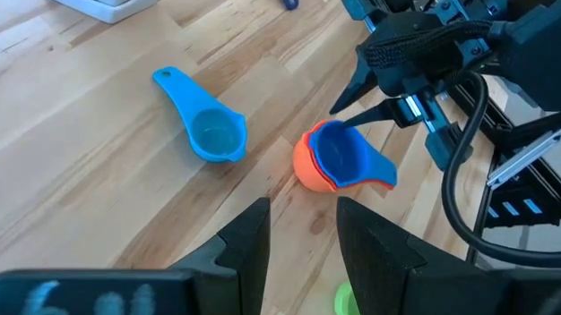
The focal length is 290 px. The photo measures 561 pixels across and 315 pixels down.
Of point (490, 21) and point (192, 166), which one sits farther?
point (192, 166)

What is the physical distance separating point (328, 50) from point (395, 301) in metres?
0.454

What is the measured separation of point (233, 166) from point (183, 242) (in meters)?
0.099

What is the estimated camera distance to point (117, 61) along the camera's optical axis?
1.032 feet

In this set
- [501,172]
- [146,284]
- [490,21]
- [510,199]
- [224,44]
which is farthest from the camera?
[510,199]

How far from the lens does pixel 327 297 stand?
0.342 metres

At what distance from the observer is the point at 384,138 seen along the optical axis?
0.464 metres

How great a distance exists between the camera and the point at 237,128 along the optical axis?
0.328 m

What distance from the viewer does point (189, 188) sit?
1.015 ft

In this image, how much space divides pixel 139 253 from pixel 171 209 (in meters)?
0.050

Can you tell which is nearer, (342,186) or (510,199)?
(342,186)

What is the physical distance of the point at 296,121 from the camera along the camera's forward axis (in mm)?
397

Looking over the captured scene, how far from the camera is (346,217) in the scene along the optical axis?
0.304ft

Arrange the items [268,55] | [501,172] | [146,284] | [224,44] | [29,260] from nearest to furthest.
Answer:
[146,284] → [29,260] → [224,44] → [268,55] → [501,172]

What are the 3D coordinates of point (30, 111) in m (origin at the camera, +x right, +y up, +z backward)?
(-0.232, 0.043, -0.266)

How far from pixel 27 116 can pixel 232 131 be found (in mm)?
190

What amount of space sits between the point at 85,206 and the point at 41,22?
19.4 centimetres

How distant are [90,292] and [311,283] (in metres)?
0.336

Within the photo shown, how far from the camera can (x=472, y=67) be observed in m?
0.215

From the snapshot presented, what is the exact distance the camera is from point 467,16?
218 millimetres

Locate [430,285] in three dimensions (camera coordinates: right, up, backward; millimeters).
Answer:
(27, -23, -51)

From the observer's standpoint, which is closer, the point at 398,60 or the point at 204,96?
the point at 398,60

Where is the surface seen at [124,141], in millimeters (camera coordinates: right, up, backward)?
(-159, 16, -294)
